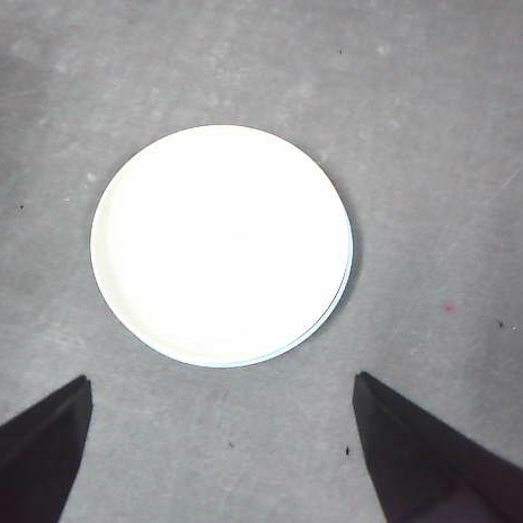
Looking down the gripper's axis, the fingertips are behind the white plate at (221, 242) by 12 inches.
